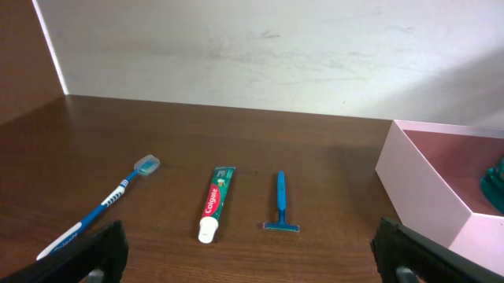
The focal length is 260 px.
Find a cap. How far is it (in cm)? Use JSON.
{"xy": [209, 224], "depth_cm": 28.6}
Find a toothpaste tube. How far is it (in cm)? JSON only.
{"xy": [223, 173], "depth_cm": 37.7}
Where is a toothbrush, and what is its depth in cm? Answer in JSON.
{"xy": [144, 167], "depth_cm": 38.3}
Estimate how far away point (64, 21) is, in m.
0.57
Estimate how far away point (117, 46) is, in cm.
58.4
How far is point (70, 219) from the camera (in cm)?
30.5
